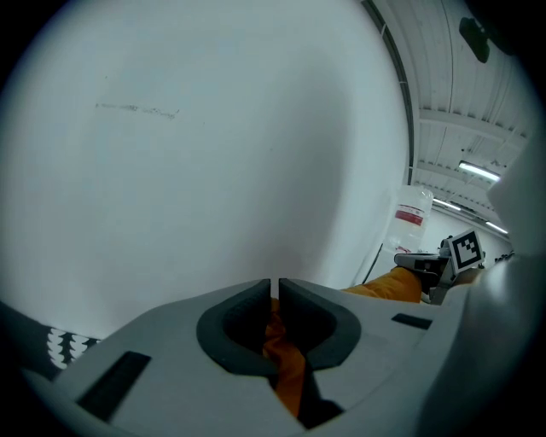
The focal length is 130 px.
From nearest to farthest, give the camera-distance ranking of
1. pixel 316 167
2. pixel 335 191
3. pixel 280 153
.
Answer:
pixel 280 153
pixel 316 167
pixel 335 191

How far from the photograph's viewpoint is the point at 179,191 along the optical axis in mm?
131

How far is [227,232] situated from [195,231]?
45mm

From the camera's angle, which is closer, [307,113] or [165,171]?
[165,171]

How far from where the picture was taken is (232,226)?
0.185 metres

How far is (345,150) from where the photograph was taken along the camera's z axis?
0.993ft

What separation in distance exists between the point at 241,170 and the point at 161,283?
20.2 cm

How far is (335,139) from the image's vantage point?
26.5cm

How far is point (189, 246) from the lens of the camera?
155 millimetres

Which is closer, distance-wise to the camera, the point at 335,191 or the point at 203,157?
the point at 203,157

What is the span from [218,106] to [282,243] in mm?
251

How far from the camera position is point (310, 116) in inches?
8.02

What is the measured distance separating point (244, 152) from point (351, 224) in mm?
478

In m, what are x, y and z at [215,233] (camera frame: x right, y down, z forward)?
(-0.082, 0.023, 0.172)

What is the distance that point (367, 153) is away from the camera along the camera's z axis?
395 mm

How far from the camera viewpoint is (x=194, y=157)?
12.9cm

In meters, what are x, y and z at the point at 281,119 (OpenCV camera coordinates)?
(0.012, -0.153, 0.175)

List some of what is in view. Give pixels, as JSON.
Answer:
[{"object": "cushion", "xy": [393, 286]}]
